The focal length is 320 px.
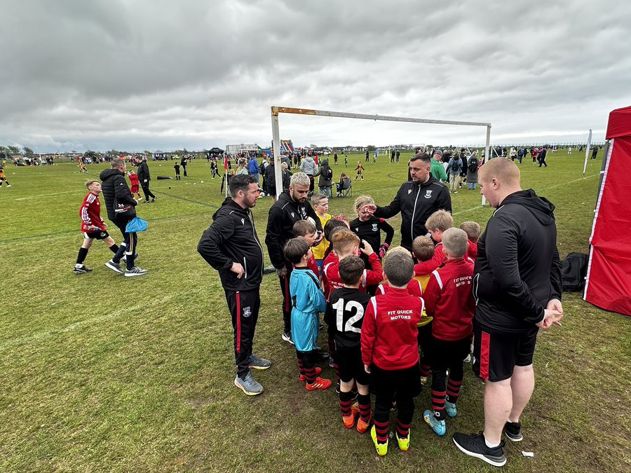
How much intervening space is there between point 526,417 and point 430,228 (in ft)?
6.61

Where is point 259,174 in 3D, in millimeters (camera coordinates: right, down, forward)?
(-2980, -3508, 18870)

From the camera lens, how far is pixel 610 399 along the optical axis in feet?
9.33

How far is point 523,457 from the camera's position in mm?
2430

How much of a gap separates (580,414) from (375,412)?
198 centimetres

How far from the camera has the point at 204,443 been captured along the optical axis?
291cm

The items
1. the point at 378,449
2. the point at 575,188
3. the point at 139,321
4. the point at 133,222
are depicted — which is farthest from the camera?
the point at 575,188

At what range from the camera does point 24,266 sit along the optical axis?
7780 millimetres

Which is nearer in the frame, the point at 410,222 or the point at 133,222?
the point at 410,222

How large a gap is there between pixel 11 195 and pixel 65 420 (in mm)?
21925

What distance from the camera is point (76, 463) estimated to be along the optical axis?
9.40 feet

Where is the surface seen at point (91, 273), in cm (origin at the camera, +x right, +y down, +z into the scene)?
(-451, 76, 725)

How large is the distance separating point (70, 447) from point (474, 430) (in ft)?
11.4

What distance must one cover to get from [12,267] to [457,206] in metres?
13.1

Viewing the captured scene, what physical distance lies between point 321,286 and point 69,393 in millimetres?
2857

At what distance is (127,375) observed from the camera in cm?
391

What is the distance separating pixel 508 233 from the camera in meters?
2.00

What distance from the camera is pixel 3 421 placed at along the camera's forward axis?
3.37 m

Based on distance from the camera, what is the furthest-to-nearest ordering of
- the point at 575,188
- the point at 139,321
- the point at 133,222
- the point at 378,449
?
1. the point at 575,188
2. the point at 133,222
3. the point at 139,321
4. the point at 378,449

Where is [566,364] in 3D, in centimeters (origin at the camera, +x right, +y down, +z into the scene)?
(288, 146, 338)

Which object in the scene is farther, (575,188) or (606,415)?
(575,188)

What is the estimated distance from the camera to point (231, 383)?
363 cm
